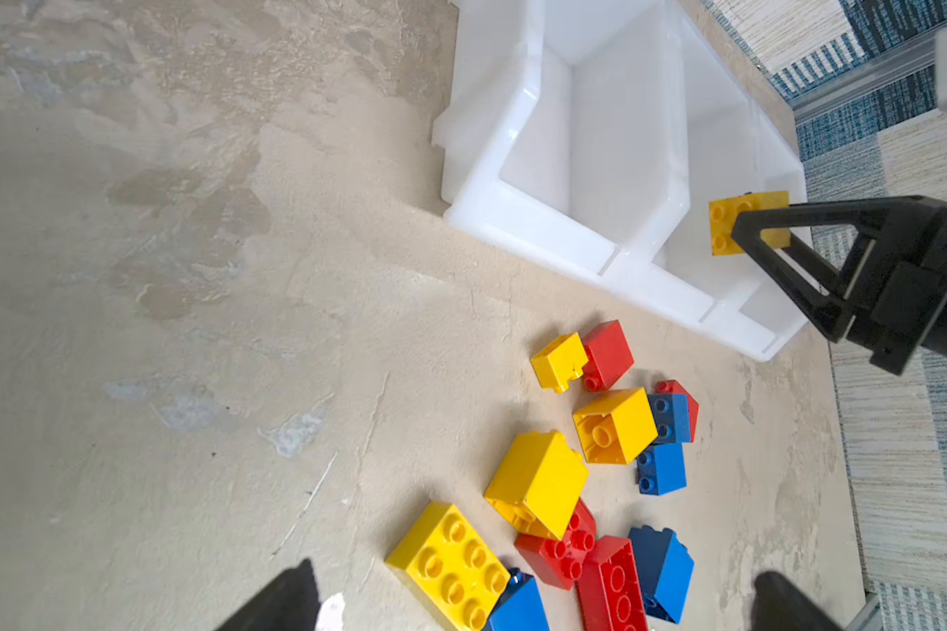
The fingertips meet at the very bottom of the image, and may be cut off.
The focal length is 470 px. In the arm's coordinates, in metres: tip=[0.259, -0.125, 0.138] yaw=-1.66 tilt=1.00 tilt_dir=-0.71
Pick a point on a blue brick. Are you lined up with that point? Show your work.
Blue brick: at (662, 557)
Going straight down, the gripper lands at: (309, 543)
Offset right in the image: about 0.206 m
Offset up in the image: about -0.023 m
Image right, in the arm's axes = (cos(yaw), sin(yaw)) = (cos(-1.66), sin(-1.66)) = (-0.089, -0.996)
Image up, in the arm's axes = (-sin(yaw), cos(yaw)) = (0.996, -0.089)
Move = offset right * image right + offset up * image up = 0.206 * (-0.089, -0.996) + (-0.023) * (0.996, -0.089) = (-0.041, -0.203) m
Goal = tip + move = (0.259, -0.125) + (-0.041, -0.203) = (0.218, -0.328) m
Length of the move = sqrt((-0.041)^2 + (-0.203)^2) = 0.207 m
Lined up (within 0.02 m)? 0.207 >= 0.02, so no
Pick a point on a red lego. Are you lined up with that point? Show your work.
Red lego: at (607, 583)
Going straight down, the gripper lands at: (309, 543)
Offset right in the image: about 0.160 m
Offset up in the image: about -0.032 m
Image right, in the arm's axes = (cos(yaw), sin(yaw)) = (cos(-1.66), sin(-1.66)) = (-0.089, -0.996)
Image up, in the arm's axes = (-sin(yaw), cos(yaw)) = (0.996, -0.089)
Move = offset right * image right + offset up * image up = 0.160 * (-0.089, -0.996) + (-0.032) * (0.996, -0.089) = (-0.046, -0.157) m
Goal = tip + move = (0.259, -0.125) + (-0.046, -0.157) = (0.213, -0.282) m
Length of the move = sqrt((-0.046)^2 + (-0.157)^2) = 0.164 m
Lined up (within 0.02 m)? 0.164 >= 0.02, so no
